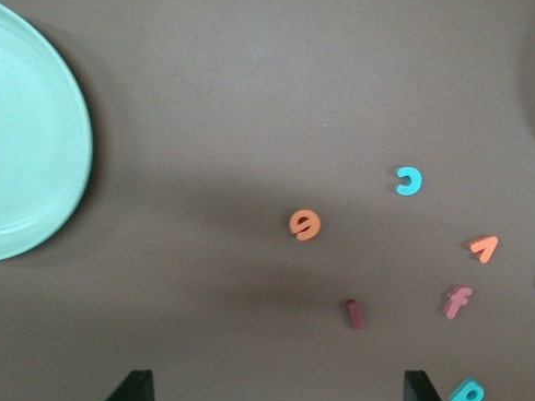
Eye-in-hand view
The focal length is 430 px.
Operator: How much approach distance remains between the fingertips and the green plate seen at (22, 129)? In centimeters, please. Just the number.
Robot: 16.7
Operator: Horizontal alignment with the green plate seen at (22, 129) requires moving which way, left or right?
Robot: left
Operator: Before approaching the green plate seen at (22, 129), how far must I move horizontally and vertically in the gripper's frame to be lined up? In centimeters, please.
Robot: left 20.7, then up 11.6
